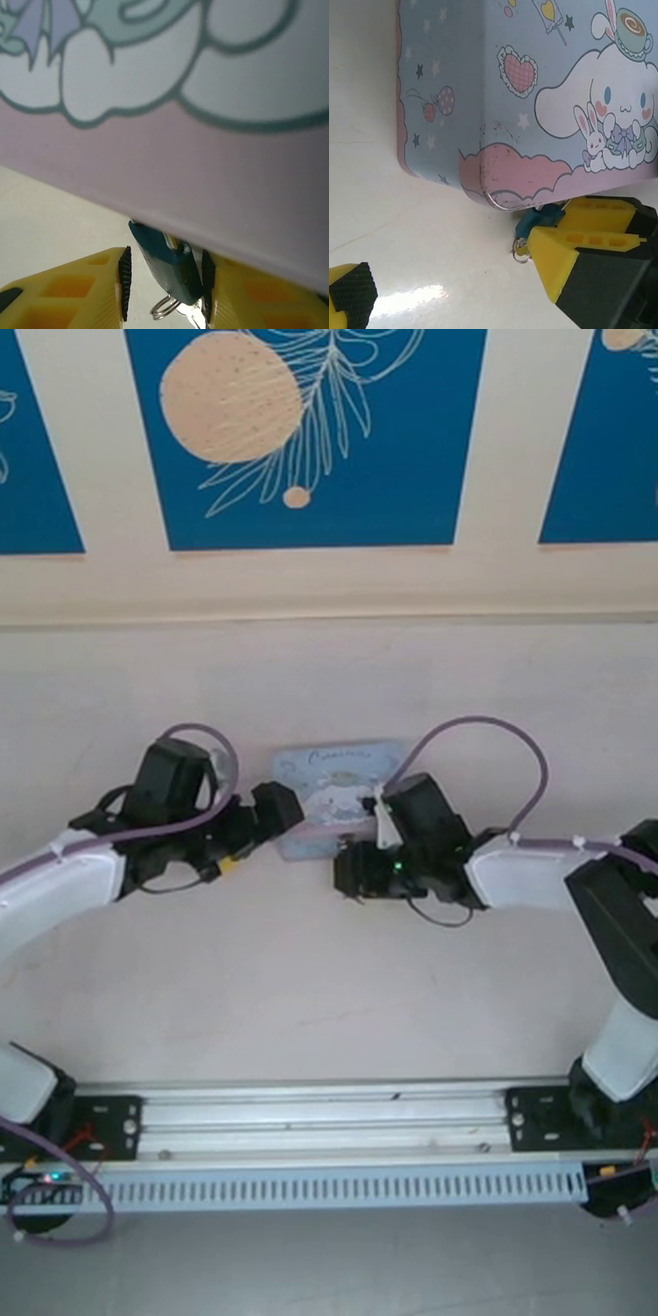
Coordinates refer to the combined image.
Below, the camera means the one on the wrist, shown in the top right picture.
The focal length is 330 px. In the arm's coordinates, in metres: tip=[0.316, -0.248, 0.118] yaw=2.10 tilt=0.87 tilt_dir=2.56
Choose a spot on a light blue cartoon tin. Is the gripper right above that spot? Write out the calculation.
Light blue cartoon tin: at (556, 80)
Spot straight below the gripper: (387, 215)
Gap right in the picture ~ 0.034 m
Gap up in the picture ~ 0.060 m
Picture right, in the arm's axes = (cos(yaw), sin(yaw)) = (cos(2.10), sin(2.10)) = (-0.505, 0.863)
Picture up, in the arm's axes = (-sin(yaw), cos(yaw)) = (-0.863, -0.505)
Move = gap right * picture right + gap up * picture up = 0.034 * (-0.505, 0.863) + 0.060 * (-0.863, -0.505) = (-0.069, -0.001) m
Goal = tip + move = (0.316, -0.248) + (-0.069, -0.001) = (0.247, -0.249) m
Length of the move = sqrt((-0.069)**2 + (-0.001)**2) = 0.069 m
Lined up (within 0.02 m)? 0.069 >= 0.02, so no
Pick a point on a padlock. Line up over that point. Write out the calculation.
Padlock: at (543, 220)
Spot straight below the gripper: (387, 215)
Gap right in the picture ~ 0.094 m
Gap up in the picture ~ -0.020 m
Picture right, in the arm's axes = (cos(yaw), sin(yaw)) = (cos(2.10), sin(2.10)) = (-0.505, 0.863)
Picture up, in the arm's axes = (-sin(yaw), cos(yaw)) = (-0.863, -0.505)
Move = gap right * picture right + gap up * picture up = 0.094 * (-0.505, 0.863) + (-0.020) * (-0.863, -0.505) = (-0.030, 0.091) m
Goal = tip + move = (0.316, -0.248) + (-0.030, 0.091) = (0.286, -0.157) m
Length of the move = sqrt((-0.030)**2 + 0.091**2) = 0.096 m
Lined up before the move (within 0.02 m)? 0.096 >= 0.02, so no
